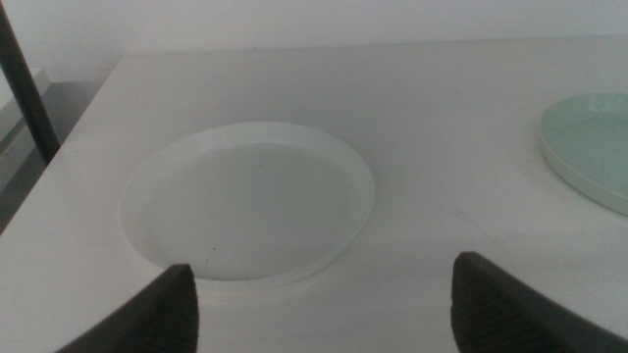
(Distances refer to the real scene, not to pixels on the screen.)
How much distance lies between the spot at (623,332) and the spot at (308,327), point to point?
Around 6.9 inches
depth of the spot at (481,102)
Around 18.8 inches
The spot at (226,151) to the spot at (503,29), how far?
Around 17.1 inches
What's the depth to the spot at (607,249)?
Around 11.8 inches
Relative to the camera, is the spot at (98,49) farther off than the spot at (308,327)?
Yep
